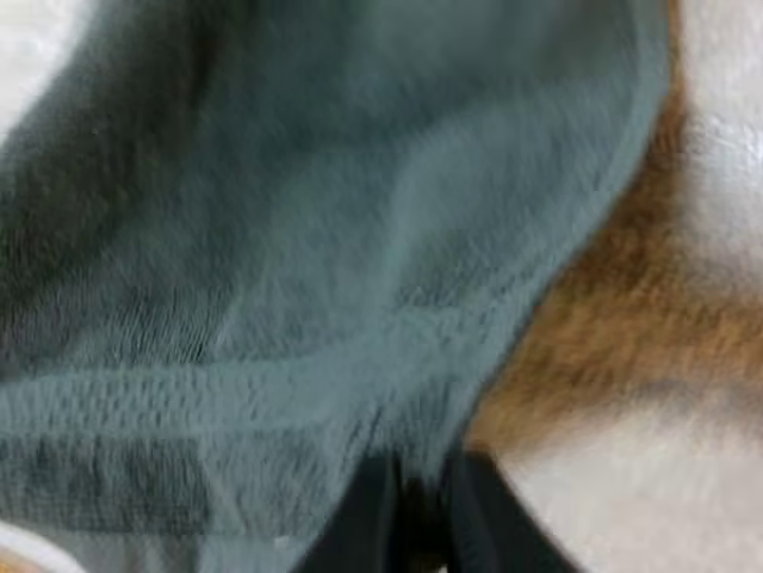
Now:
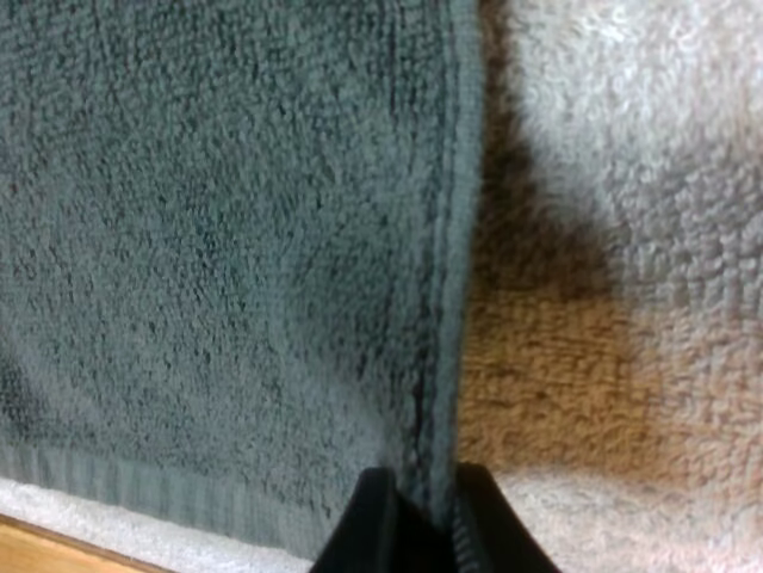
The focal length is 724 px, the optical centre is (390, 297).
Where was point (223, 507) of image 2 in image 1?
out of view
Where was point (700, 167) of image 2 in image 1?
out of view
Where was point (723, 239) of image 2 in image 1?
out of view
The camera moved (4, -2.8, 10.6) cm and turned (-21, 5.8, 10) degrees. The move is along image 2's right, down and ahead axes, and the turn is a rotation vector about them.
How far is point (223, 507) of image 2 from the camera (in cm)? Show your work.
Match in image 1: out of view, so can't triangulate
Depth ≈ 18.3 cm
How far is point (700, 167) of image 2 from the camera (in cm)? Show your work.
Match in image 1: out of view, so can't triangulate
Depth ≈ 10.4 cm
